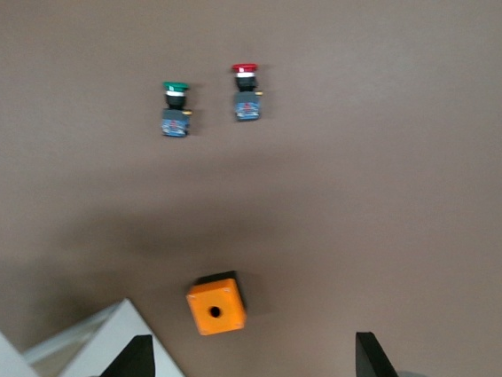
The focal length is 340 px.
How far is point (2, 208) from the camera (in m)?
0.594
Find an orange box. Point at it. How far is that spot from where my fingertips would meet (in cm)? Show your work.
Where the fingertips would meet: pixel (255, 339), depth ≈ 16.4 cm
Orange box: pixel (214, 299), depth ≈ 55.4 cm
Forward = object depth - fingertip depth = 55.4 - 16.4 = 39.0 cm
Right of the fingertips ≈ -9.2 cm
Down from the fingertips ≈ 7.8 cm
Total distance = √(forward² + right² + down²) = √(39.0² + (-9.2)² + 7.8²) = 40.8 cm
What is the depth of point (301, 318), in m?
0.626
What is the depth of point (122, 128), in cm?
54.4
